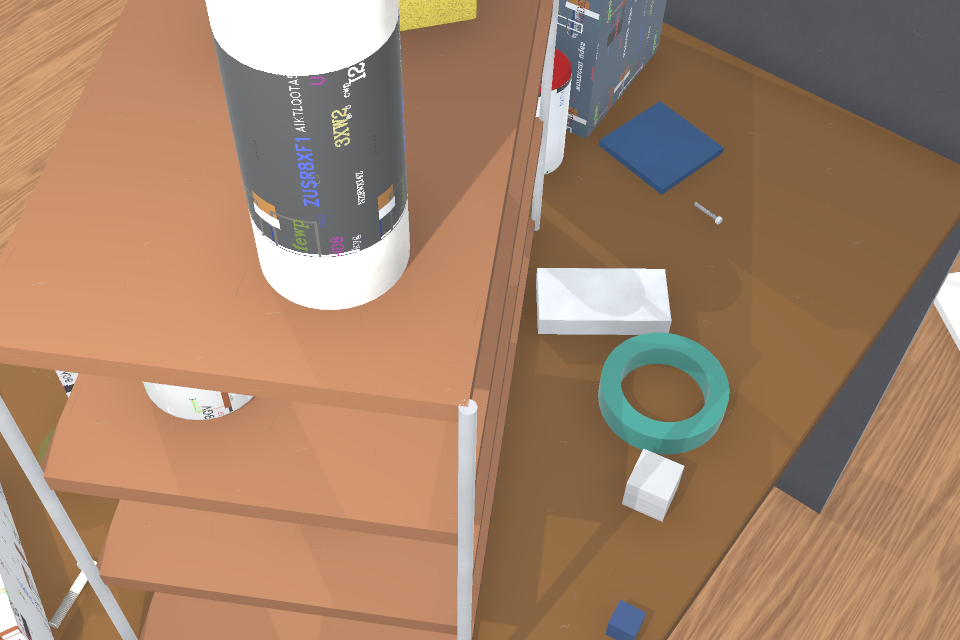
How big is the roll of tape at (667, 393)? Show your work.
True size ≈ 10.8 cm
Endpoints: (601, 377), (725, 408)
Apparent size = √((725 − 601)² + (408 − 377)²) = 128 px
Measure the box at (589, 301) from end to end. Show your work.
True size ≈ 11.8 cm
Endpoints: (537, 301), (668, 301)
Apparent size = 668 − 537 = 131 px
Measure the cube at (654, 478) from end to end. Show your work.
True size ≈ 4.8 cm
Endpoints: (640, 511), (664, 457)
Apparent size = √((664 − 640)² + (511 − 457)²) = 59 px
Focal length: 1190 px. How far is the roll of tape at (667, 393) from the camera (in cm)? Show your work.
Depth = focal length × true size / apparent size = 1190 × 10.8 / 128 = 100.4 cm
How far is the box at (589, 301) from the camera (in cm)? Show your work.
Depth = focal length × true size / apparent size = 1190 × 11.8 / 131 = 107.2 cm
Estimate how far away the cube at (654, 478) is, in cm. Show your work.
Depth = focal length × true size / apparent size = 1190 × 4.8 / 59 = 96.8 cm
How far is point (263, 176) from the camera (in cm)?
51.3
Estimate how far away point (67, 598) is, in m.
0.903
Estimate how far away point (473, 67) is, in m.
0.685
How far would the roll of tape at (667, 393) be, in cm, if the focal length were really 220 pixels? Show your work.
Depth = focal length × true size / apparent size = 220 × 10.8 / 128 = 18.6 cm
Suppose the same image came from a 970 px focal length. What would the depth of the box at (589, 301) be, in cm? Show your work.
Depth = focal length × true size / apparent size = 970 × 11.8 / 131 = 87.4 cm
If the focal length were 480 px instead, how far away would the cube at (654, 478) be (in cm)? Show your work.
Depth = focal length × true size / apparent size = 480 × 4.8 / 59 = 39.1 cm
